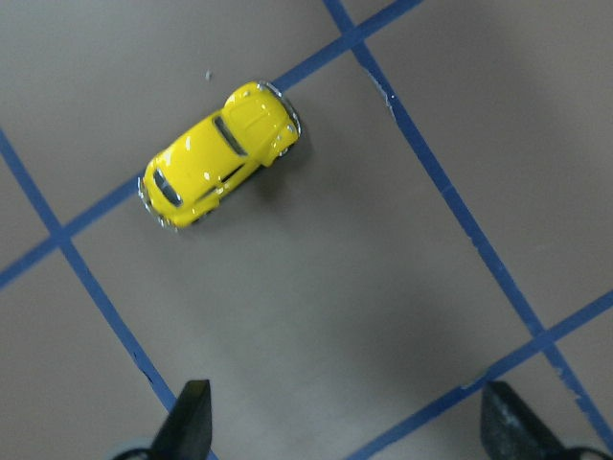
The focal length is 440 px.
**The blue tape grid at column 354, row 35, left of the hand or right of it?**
right

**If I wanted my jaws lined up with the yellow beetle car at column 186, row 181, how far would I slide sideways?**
left 8.7 cm

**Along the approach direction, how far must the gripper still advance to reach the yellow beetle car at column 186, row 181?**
11.6 cm

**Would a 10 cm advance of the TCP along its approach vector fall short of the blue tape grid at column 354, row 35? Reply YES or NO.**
YES

